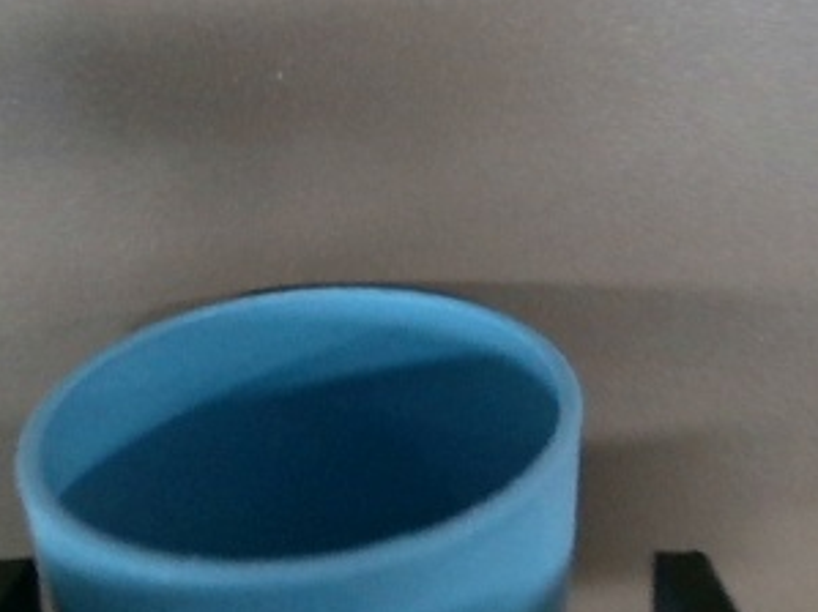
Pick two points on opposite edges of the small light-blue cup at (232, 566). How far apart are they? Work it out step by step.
True size ~ 6.6 cm
Edge pixels: (42, 566), (567, 566)
Apparent size = 567 - 42 = 525 px
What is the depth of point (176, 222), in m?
0.179
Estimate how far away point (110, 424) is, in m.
0.162
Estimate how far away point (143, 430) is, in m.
0.166
